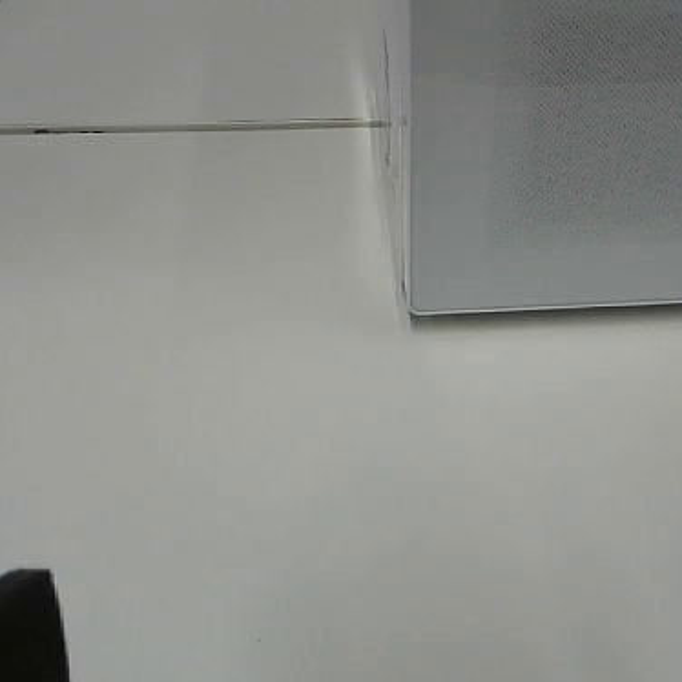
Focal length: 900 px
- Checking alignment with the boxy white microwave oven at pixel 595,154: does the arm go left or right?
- right
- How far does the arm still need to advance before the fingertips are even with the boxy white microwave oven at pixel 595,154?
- approx. 343 mm
